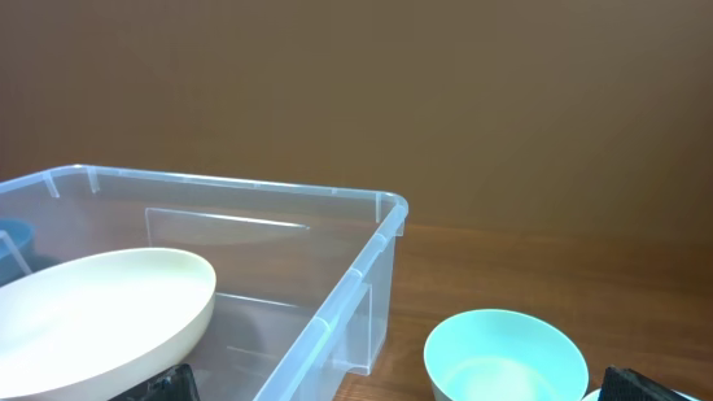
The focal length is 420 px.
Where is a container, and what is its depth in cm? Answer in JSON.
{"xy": [293, 240], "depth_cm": 40.8}
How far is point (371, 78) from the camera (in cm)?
56.3
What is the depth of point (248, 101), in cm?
60.2
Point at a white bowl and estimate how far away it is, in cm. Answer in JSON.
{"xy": [104, 317], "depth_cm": 38.3}
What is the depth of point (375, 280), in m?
0.325
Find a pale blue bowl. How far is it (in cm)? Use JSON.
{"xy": [504, 362], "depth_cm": 36.3}
